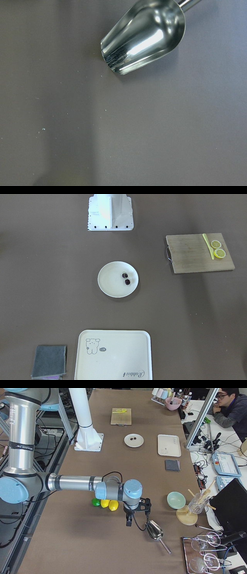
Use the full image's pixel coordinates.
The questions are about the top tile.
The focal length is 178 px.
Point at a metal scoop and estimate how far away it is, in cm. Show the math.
Location: (143, 36)
Opposite edges: (130, 8), (171, 50)
Size in pixels = sqrt((171 - 130)^2 + (50 - 8)^2) = 59 px
Physical size: about 9.6 cm
Distance from the camera = focal length * physical size / size in pixels = 178 * 9.6 / 59 = 29.0 cm
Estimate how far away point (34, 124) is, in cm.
33.0
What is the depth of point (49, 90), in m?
0.328
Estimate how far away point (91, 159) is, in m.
0.333
